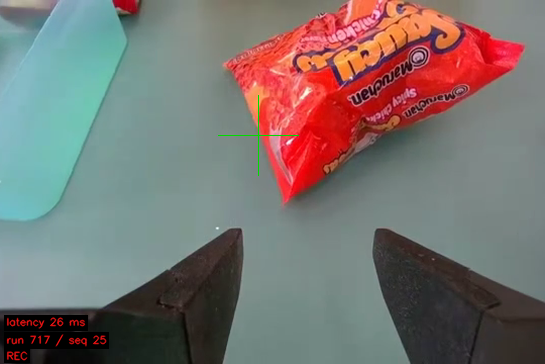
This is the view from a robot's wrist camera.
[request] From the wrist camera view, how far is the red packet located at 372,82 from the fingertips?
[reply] ~9.6 centimetres
